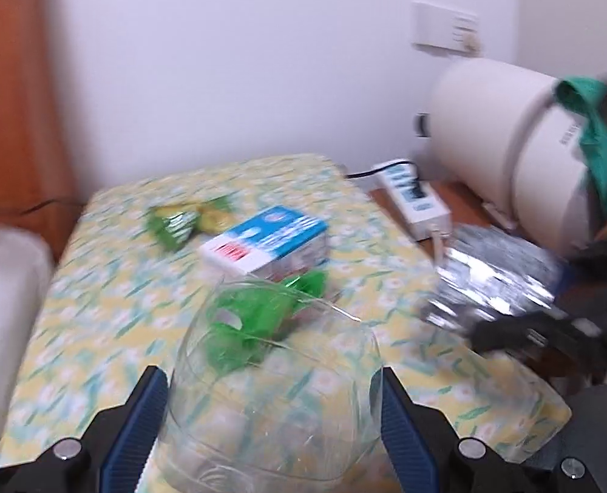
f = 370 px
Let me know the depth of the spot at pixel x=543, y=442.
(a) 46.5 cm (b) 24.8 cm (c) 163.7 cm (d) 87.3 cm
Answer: b
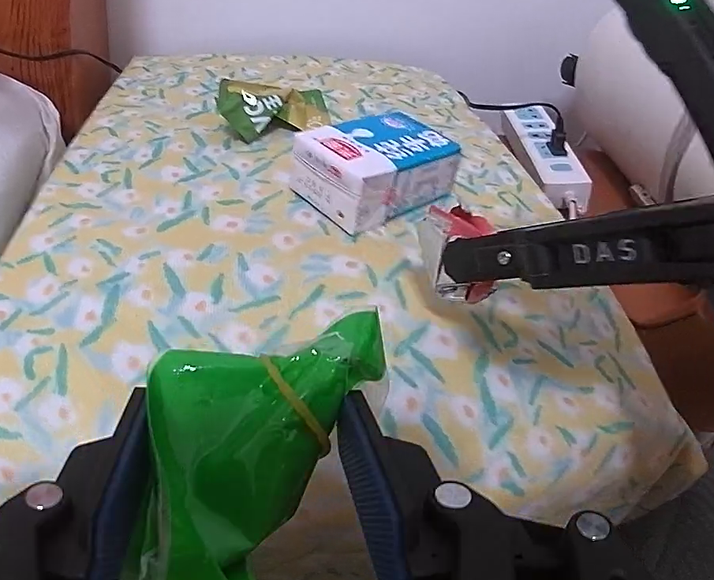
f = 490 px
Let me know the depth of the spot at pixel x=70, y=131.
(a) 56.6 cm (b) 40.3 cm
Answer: b
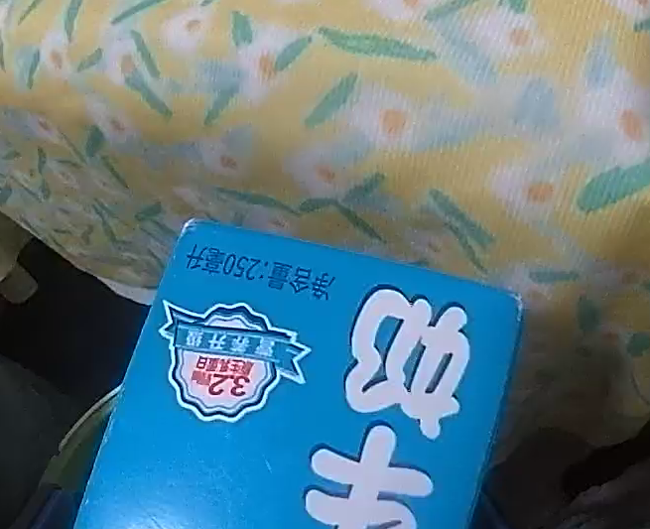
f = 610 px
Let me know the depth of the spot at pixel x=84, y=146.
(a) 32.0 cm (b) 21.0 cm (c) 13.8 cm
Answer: b
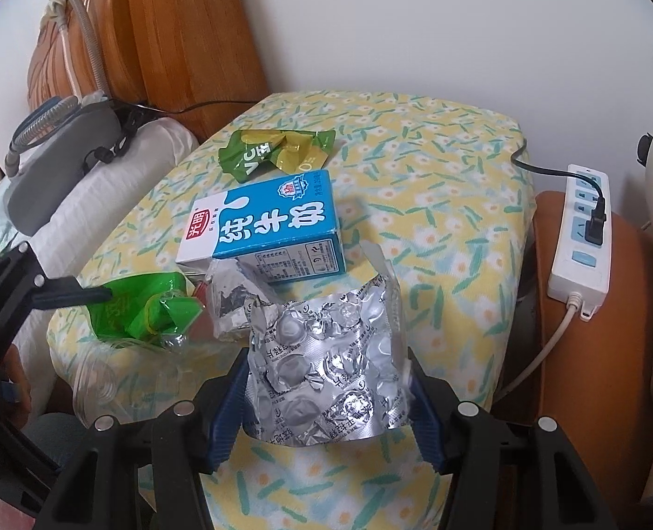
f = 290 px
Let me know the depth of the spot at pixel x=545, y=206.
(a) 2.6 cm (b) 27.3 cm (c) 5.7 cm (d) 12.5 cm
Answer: b
